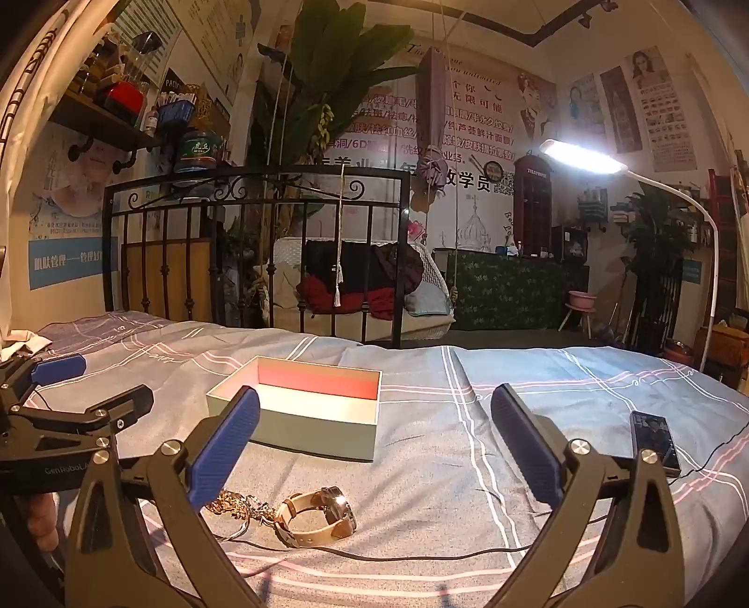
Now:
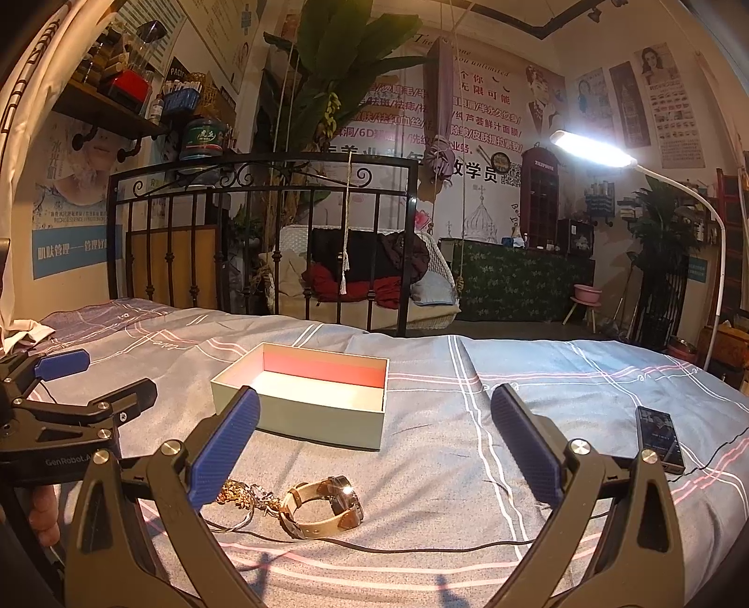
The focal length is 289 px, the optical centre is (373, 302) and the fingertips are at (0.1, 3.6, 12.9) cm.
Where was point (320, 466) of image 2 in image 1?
[314, 477]
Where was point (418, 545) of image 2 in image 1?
[410, 553]
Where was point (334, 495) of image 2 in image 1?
[328, 505]
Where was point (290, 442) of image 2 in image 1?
[285, 454]
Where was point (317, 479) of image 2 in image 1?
[311, 489]
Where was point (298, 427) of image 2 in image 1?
[293, 439]
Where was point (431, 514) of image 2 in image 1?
[423, 523]
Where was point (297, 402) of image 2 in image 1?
[291, 415]
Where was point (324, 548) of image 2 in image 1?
[318, 557]
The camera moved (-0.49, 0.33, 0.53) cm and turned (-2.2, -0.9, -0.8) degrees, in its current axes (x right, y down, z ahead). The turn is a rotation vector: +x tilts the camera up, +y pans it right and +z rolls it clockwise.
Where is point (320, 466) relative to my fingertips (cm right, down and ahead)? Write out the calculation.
In image 1: (314, 477)
Lens distortion: too large to triangulate
Estimated depth ≈ 23.9 cm
Right of the camera ≈ -5.0 cm
Down from the camera ≈ 15.5 cm
From the fingertips = (right, down, depth) - fingertips = (-5.0, 15.5, 23.9) - (0.1, 3.6, 12.9) = (-5.1, 11.9, 11.0) cm
Between the fingers? no
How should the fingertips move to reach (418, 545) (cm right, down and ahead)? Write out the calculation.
In image 1: (410, 553)
Lens distortion: too large to triangulate
Estimated depth ≈ 14.5 cm
Right of the camera ≈ 3.1 cm
Down from the camera ≈ 16.7 cm
From the fingertips = (right, down, depth) - fingertips = (3.1, 16.7, 14.5) - (0.1, 3.6, 12.9) = (3.0, 13.1, 1.6) cm
Between the fingers? no
